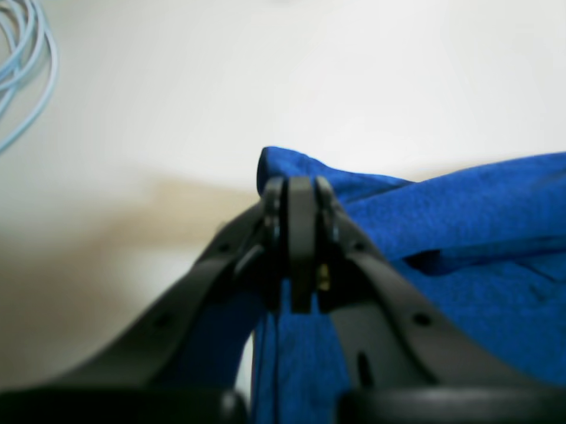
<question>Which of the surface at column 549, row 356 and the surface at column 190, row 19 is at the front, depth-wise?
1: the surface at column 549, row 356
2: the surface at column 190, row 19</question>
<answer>1</answer>
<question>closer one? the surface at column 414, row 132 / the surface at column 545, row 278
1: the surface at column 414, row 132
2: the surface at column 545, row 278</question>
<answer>2</answer>
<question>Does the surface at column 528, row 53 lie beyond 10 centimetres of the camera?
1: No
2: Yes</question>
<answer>2</answer>
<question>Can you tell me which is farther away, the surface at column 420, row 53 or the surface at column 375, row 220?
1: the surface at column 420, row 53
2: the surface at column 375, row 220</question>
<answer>1</answer>
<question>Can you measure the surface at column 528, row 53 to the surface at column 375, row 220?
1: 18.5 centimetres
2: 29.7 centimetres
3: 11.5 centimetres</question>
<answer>1</answer>
